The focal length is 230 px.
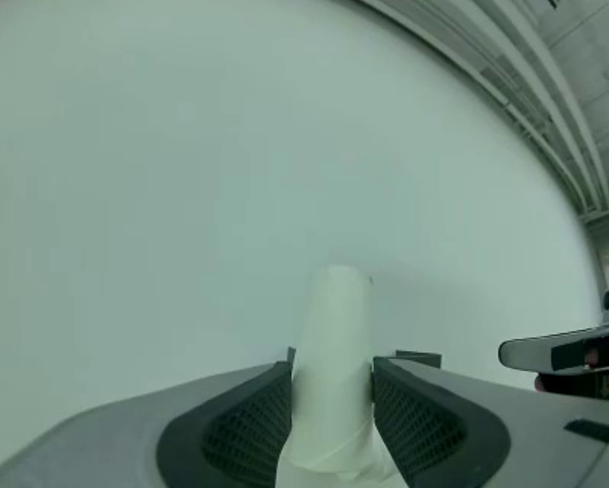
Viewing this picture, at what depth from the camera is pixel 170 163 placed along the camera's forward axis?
0.292 m

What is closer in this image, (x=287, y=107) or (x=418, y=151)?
(x=287, y=107)

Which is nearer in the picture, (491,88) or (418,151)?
(418,151)

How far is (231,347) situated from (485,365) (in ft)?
1.759

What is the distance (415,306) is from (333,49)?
2.368ft

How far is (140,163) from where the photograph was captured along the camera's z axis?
276mm

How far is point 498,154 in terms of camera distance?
0.837 meters

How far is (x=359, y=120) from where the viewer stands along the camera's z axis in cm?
46.9

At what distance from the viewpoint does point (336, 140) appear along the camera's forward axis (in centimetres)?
41.9

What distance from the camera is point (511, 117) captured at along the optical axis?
123.3 centimetres

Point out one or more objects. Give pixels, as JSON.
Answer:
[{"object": "tube", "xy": [336, 330]}]

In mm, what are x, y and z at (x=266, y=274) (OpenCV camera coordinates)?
(-49, 39, 294)

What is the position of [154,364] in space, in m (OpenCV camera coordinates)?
(-0.169, 0.132, 0.215)

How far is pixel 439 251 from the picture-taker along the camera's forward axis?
17.08 inches

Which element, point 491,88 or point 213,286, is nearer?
point 213,286

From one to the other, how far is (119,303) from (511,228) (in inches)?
40.95

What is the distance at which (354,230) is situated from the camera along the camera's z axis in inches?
14.42

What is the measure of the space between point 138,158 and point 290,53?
444mm
